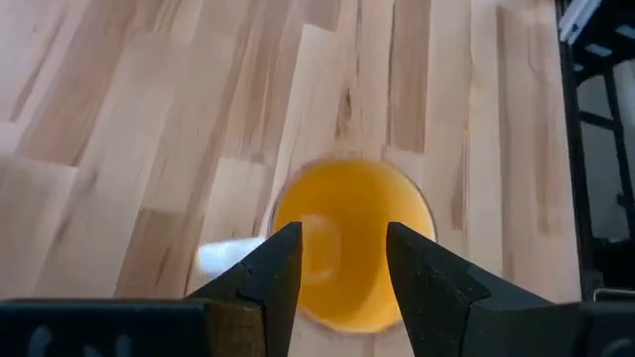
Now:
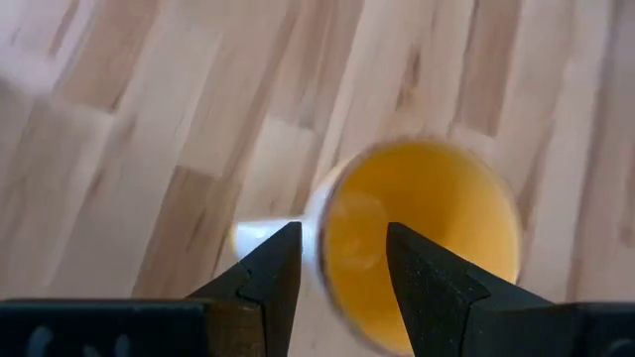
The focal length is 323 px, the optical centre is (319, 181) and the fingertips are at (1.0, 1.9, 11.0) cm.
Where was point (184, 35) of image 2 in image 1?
[139, 96]
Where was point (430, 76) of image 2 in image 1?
[360, 110]
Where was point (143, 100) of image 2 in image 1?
[104, 154]
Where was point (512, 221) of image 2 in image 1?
[432, 228]
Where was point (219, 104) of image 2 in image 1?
[176, 152]
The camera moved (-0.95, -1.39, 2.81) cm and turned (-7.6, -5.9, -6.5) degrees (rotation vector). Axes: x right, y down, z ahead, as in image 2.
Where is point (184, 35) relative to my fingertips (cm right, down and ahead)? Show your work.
Match in image 1: (139, 96)
Lens distortion: small
With the camera's turn undone = (139, 96) rotated by (7.6, 5.9, 6.5) degrees = (186, 35)
Disparity in x = 186 - 184 = 2 px, too small to triangulate
Depth ~ 21.3 cm
Right of the camera ~ -9.1 cm
Down from the camera ~ -9.8 cm
From the fingertips = (right, down, depth) - fingertips = (-9.1, -9.8, 21.3) - (1.0, 1.9, 11.0) = (-10.1, -11.7, 10.3) cm
Between the fingers? no
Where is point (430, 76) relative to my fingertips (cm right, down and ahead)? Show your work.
Match in image 1: (360, 110)
Lens distortion: small
With the camera's turn undone = (360, 110) rotated by (7.6, 5.9, 6.5) degrees = (407, 69)
Disparity in x = 407 - 430 = -23 px
Pixels from centre = 407 - 319 = 88 px
Depth = (focal length * move right - pixels from centre * move ahead) / disparity = (323 * (-0.95) - 88 * 2.81) / (-23) = (-306.85 - 247.28) / (-23) = -554.13 / (-23) = 24.1 cm
Right of the camera = (x - centre x) * depth / focal length = (430 - 319) * 24.1 / 323 = 8.3 cm
Down from the camera = (y - centre y) * depth / focal length = (76 - 181) * 24.1 / 323 = -7.8 cm
From the fingertips = (right, down, depth) - fingertips = (8.3, -7.8, 24.1) - (1.0, 1.9, 11.0) = (7.3, -9.7, 13.1) cm
Between the fingers? no
